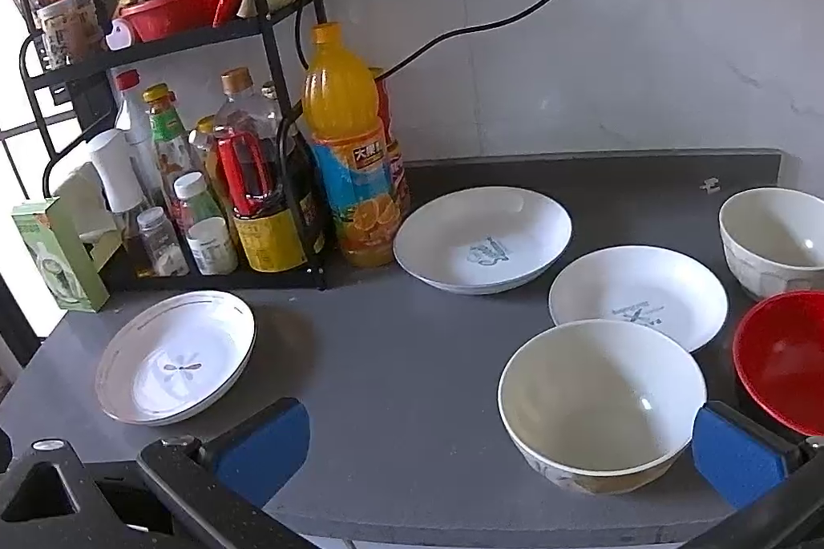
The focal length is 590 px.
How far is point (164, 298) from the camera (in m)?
0.721
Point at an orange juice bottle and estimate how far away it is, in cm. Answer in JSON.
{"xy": [342, 101], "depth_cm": 61.5}
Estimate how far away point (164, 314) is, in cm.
65.4
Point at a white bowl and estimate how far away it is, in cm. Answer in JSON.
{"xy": [783, 239], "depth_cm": 66.0}
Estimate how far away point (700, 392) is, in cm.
44.4
